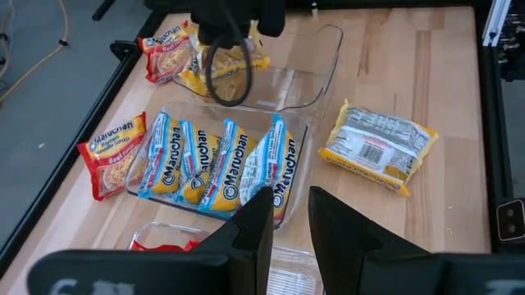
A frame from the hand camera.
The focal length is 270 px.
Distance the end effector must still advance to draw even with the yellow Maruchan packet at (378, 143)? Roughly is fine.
26 cm.
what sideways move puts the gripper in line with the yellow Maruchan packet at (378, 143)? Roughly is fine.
Right 15 cm.
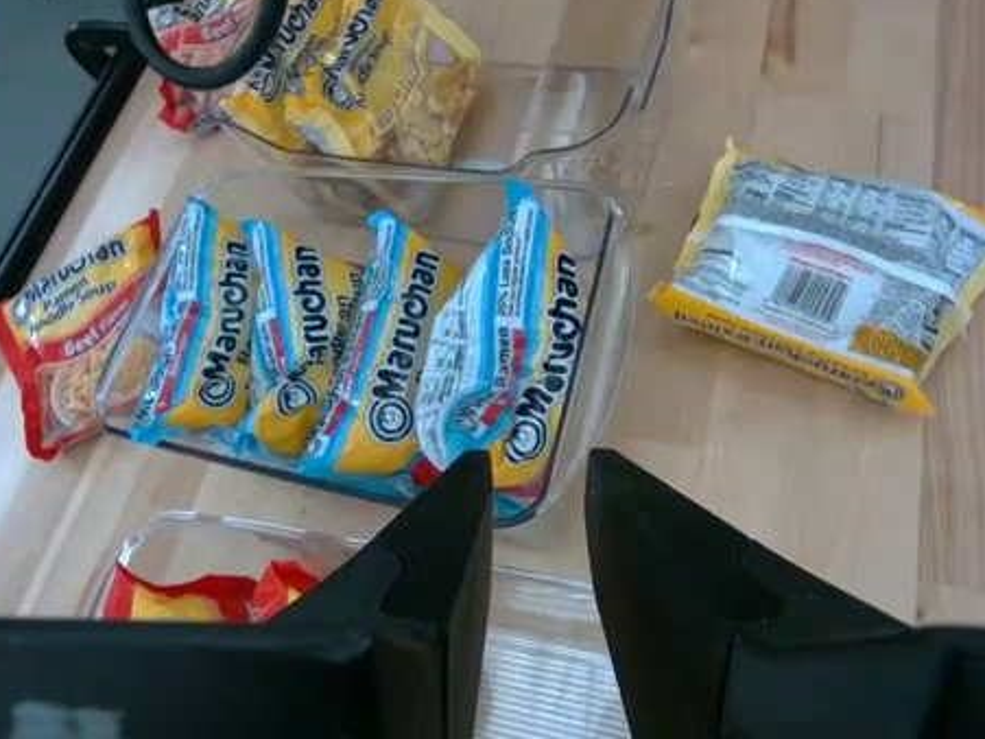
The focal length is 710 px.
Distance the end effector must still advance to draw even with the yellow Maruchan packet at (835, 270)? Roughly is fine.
23 cm.
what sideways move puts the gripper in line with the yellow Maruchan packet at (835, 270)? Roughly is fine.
Right 16 cm.
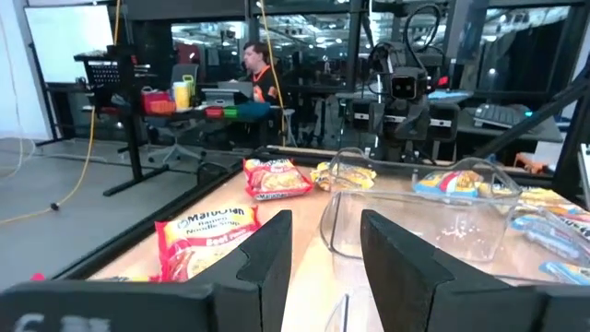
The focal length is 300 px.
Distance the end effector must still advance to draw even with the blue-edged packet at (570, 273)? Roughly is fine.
18 cm.
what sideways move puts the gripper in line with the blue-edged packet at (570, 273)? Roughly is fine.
Right 29 cm.
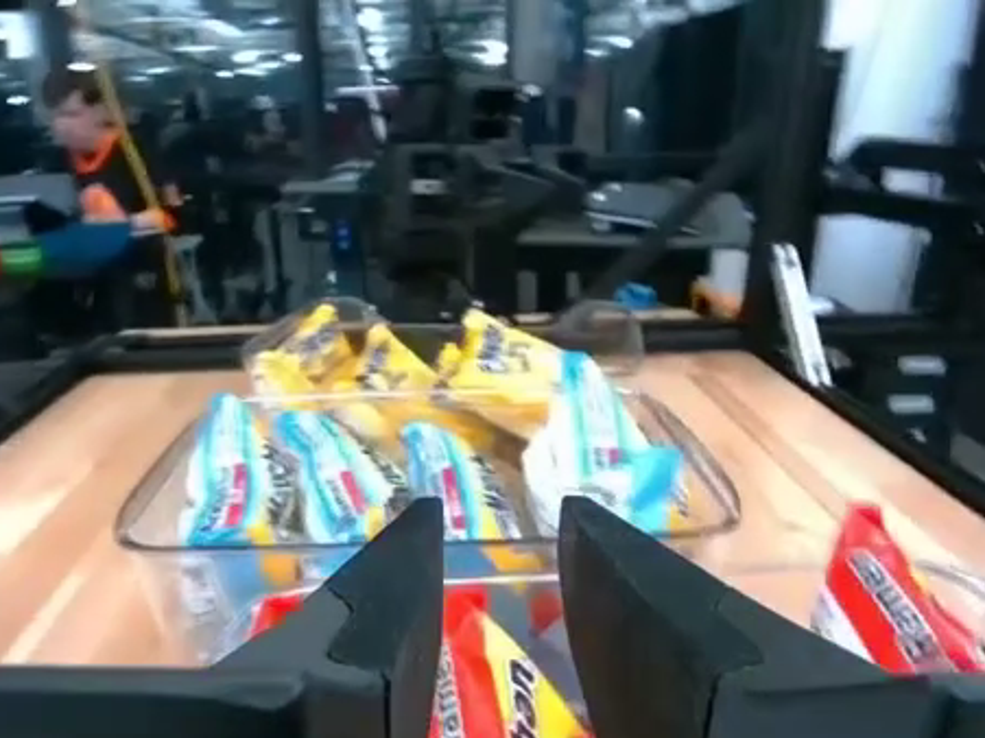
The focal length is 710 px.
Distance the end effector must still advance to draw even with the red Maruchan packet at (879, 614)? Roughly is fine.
6 cm.
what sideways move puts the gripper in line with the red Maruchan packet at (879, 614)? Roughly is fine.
Right 11 cm.
